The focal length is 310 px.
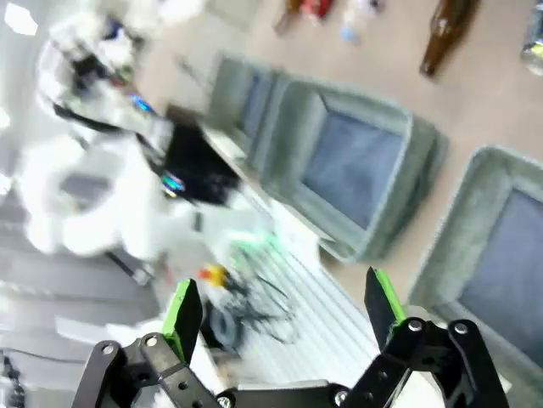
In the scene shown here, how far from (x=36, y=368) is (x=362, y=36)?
132.87 inches

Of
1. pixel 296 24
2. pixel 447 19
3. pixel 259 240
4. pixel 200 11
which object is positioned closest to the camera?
pixel 447 19

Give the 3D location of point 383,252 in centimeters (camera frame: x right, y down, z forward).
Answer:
(16.7, 6.3, 44.3)

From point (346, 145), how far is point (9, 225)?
14.525 ft

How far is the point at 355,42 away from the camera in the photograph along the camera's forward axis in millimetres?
560

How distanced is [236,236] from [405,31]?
27.78 inches

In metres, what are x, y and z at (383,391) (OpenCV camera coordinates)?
(0.031, 0.050, 0.071)

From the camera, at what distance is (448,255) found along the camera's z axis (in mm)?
346

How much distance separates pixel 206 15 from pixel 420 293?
1.813 metres

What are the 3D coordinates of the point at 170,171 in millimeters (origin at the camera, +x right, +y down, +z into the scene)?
(-763, -292, 2252)

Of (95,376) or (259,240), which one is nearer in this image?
(95,376)

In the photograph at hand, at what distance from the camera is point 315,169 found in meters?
0.593

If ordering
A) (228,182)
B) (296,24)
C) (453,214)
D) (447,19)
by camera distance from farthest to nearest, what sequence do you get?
(228,182) > (296,24) > (447,19) > (453,214)

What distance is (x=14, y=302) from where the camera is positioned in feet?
7.808

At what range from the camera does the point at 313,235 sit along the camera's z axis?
1.555 ft

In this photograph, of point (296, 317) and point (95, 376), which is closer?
point (95, 376)

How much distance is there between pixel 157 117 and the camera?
5.637 ft

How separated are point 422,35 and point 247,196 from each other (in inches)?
28.32

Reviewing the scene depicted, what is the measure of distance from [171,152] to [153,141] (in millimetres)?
202

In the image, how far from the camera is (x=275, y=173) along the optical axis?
0.612 meters

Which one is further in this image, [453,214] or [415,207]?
[415,207]

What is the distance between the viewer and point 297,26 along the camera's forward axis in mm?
722

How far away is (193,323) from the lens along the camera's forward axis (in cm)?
12.8
